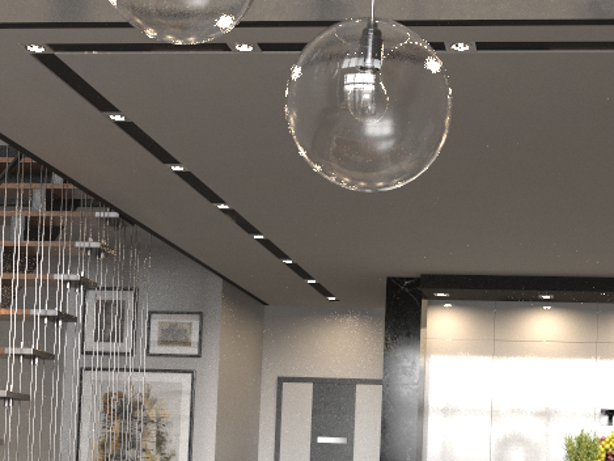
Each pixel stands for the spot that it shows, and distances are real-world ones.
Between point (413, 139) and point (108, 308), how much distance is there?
7327 mm

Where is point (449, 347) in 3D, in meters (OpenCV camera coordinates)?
(1.02, 0.83, 8.25)

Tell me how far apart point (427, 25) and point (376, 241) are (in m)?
3.29

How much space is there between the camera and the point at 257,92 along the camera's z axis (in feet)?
14.9

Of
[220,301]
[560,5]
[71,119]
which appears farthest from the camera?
[220,301]

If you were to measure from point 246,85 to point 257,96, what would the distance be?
0.37ft

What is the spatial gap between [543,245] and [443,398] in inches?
71.0

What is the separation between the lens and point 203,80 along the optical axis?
446cm

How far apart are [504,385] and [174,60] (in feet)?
15.0

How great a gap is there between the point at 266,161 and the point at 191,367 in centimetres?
337

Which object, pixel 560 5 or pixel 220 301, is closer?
pixel 560 5

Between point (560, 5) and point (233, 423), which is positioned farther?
point (233, 423)

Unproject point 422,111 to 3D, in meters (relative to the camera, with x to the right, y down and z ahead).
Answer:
(0.16, -0.16, 1.60)

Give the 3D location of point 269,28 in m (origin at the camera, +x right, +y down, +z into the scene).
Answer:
(-0.11, -0.64, 3.93)

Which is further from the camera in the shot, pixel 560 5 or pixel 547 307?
pixel 547 307

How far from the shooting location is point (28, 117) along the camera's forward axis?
5062 mm

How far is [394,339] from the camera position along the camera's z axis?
8.01 meters

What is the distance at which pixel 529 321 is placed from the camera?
817 cm

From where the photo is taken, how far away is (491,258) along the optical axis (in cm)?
730

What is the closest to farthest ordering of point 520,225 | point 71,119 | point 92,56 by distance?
point 92,56
point 71,119
point 520,225

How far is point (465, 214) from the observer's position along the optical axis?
6196 millimetres

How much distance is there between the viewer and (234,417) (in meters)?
8.84

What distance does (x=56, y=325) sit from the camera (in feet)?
19.9
